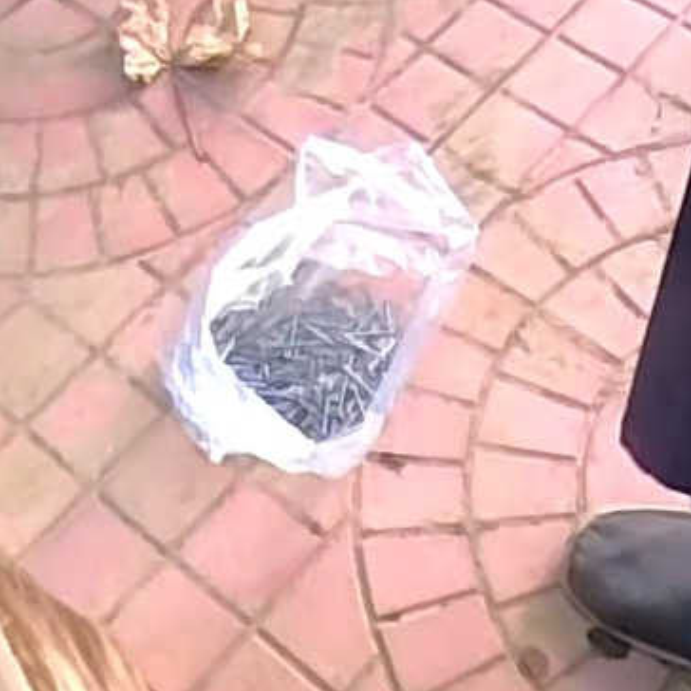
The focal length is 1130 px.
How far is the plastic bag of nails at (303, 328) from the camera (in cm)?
81.3
